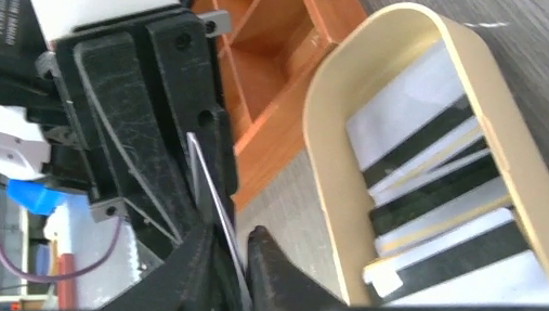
Quick one: depth of point (456, 275)?
0.205 meters
Quick one: depth of point (547, 302)?
0.176 meters
Quick one: depth of point (248, 31)?
0.361 meters
Quick one: depth of point (457, 194)?
0.227 meters
Quick one: depth of point (379, 59)?
0.278 meters
Quick one: depth of point (114, 26)?
0.181 meters
